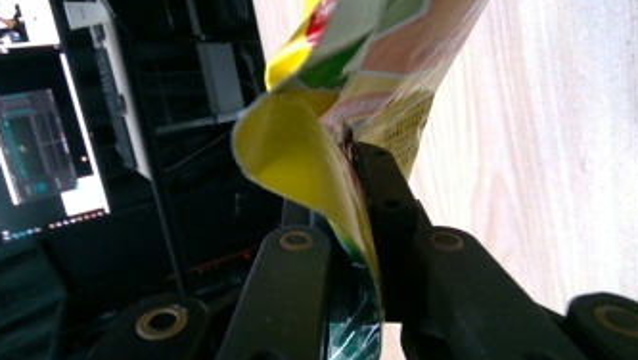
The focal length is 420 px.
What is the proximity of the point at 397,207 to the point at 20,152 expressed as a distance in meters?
1.752

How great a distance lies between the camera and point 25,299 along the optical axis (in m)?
1.818

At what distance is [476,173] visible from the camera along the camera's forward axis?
30.6cm

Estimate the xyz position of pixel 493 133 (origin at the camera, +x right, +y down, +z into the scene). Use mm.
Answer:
(119, -32, 284)

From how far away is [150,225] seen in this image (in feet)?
5.696

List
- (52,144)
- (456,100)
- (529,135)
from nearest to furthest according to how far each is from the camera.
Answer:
(529,135) → (456,100) → (52,144)

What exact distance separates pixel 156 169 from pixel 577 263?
1158 millimetres

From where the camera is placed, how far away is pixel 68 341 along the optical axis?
1566 mm

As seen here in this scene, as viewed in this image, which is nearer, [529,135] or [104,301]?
[529,135]

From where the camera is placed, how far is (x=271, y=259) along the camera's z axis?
2.89 inches

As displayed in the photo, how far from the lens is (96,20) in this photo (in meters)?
1.221

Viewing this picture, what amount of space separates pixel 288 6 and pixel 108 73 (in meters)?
1.191

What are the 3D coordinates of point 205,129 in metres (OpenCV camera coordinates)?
(-0.505, -0.228, 1.862)

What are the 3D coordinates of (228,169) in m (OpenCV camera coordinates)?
(-0.444, -0.053, 2.060)

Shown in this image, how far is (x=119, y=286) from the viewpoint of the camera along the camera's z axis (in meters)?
1.820

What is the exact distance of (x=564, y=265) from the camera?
0.864 ft

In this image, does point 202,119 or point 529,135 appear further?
point 202,119

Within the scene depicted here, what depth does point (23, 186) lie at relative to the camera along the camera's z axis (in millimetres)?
1469

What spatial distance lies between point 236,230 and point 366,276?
75.21 inches

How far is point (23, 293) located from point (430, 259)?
87.98 inches

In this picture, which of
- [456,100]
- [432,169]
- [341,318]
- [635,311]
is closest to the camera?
[635,311]

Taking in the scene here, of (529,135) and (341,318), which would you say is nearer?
(341,318)

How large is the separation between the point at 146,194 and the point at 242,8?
93.6cm
